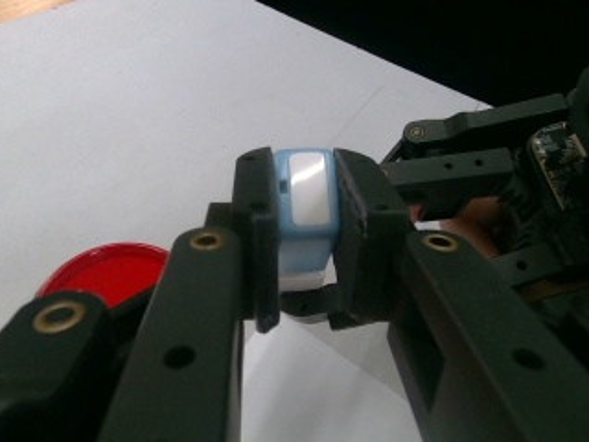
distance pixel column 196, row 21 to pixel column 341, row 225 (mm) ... 390
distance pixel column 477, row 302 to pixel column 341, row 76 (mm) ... 374
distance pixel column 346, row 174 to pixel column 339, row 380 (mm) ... 133
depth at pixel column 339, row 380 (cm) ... 20
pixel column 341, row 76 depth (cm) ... 40
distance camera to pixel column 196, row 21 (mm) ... 410
